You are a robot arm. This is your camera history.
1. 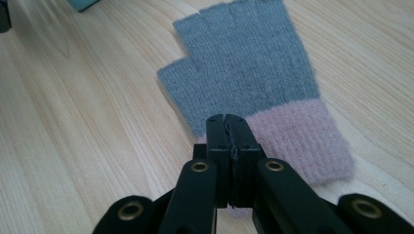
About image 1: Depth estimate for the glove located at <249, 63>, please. ~151 millimetres
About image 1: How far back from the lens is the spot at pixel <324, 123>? ~126 millimetres
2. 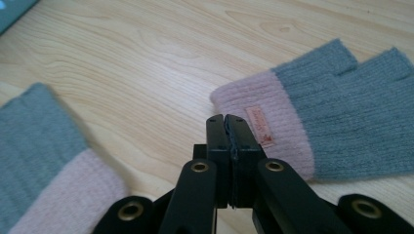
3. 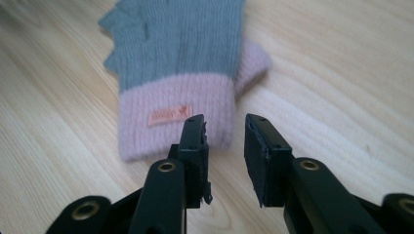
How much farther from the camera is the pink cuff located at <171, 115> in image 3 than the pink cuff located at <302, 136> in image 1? 23 millimetres
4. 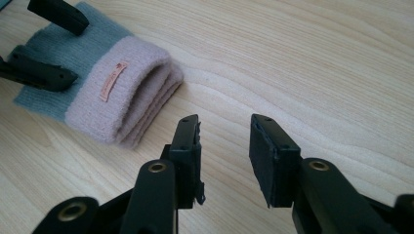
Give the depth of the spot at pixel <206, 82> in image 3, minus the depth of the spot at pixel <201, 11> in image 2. -84 millimetres
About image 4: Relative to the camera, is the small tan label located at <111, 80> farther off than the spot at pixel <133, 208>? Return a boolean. true
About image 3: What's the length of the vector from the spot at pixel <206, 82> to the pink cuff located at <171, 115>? ~31 millimetres
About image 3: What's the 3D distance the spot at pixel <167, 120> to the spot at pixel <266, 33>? ~119 millimetres
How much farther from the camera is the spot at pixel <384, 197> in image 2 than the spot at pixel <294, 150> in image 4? 67 millimetres
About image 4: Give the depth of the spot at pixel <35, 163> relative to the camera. ~171 millimetres
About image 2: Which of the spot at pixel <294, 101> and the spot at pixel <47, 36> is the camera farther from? the spot at pixel <47, 36>
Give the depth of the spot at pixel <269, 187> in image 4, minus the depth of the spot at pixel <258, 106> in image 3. -85 millimetres
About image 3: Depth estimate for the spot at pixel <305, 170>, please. ~68 millimetres
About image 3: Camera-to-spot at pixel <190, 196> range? ~78 millimetres
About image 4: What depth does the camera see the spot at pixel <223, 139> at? ~160 millimetres
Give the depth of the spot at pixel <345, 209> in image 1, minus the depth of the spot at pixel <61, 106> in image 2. -139 millimetres
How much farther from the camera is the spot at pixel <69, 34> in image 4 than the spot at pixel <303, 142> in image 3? 52 millimetres
